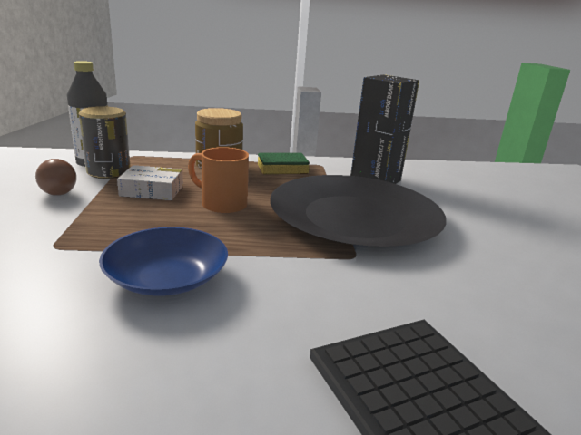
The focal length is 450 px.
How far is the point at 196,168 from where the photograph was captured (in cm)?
86.1

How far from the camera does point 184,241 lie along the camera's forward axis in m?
0.561

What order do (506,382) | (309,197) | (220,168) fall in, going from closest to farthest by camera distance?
(506,382) < (220,168) < (309,197)

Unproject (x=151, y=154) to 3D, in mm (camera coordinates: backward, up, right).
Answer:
(-917, 128, -282)

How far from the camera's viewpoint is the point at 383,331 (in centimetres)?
43.5

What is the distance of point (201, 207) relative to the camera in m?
0.697

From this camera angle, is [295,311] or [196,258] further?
[196,258]

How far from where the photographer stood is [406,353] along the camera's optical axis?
0.404m

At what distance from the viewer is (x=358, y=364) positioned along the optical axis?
0.390 metres

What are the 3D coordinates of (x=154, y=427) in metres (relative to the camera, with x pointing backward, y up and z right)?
(-0.337, -0.156, -0.101)

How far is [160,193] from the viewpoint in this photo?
2.327 feet

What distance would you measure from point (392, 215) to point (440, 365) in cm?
34.8

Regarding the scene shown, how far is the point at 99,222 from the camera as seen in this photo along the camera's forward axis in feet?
2.064

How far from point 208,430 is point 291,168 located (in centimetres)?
58.4

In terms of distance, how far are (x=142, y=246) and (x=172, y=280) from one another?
0.236 ft

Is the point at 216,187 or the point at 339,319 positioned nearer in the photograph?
the point at 339,319

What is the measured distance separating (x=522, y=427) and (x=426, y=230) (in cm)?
33.5
